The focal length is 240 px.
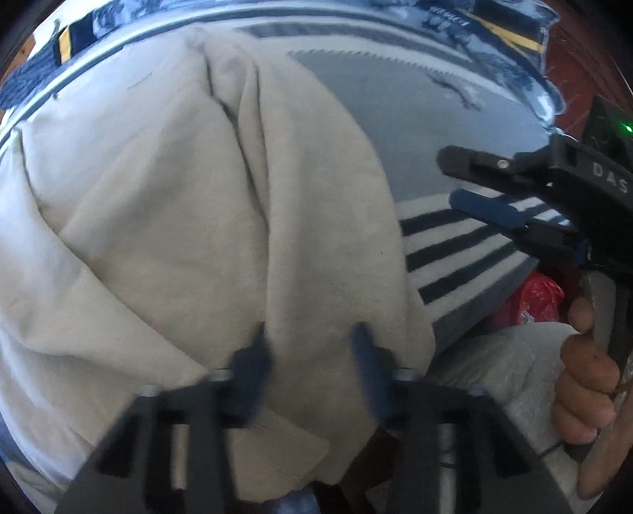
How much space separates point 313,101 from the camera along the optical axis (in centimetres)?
15.5

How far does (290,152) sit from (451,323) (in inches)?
6.05

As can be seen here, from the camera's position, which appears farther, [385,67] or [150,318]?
[385,67]

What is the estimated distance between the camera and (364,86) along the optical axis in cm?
20.6

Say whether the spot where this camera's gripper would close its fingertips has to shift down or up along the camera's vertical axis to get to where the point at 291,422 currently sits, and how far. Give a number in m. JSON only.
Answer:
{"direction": "down", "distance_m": 0.045}

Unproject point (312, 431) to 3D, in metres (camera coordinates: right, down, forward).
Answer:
(-0.001, 0.089, 0.109)

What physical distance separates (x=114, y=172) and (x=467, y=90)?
1.599 feet

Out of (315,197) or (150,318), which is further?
(315,197)

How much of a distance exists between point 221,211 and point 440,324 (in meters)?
0.153

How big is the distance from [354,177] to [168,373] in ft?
0.508

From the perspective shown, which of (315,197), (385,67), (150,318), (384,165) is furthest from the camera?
(385,67)

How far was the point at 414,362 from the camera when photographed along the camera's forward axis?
0.435 feet

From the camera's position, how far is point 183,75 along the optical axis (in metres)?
0.142

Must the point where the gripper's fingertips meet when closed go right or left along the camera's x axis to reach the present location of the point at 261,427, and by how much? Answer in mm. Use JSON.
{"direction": "left", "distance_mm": 25}

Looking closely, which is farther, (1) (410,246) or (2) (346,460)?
(1) (410,246)

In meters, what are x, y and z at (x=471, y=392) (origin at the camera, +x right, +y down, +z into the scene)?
(0.052, 0.042, 0.061)

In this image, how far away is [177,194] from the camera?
0.121 meters

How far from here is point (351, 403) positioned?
11.5cm

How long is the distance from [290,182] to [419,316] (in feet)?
0.364

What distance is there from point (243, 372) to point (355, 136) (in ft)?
0.541

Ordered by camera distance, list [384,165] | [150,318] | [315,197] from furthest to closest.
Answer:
[384,165]
[315,197]
[150,318]

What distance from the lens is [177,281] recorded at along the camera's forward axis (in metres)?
0.113

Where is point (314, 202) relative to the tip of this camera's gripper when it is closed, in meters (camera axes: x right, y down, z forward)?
(0.001, -0.070, 0.002)

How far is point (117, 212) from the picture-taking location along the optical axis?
0.106 metres

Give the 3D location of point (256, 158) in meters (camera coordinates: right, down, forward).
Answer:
(-0.035, -0.065, 0.136)

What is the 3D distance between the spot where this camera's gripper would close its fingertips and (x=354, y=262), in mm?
43

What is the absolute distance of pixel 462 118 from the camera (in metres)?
0.230
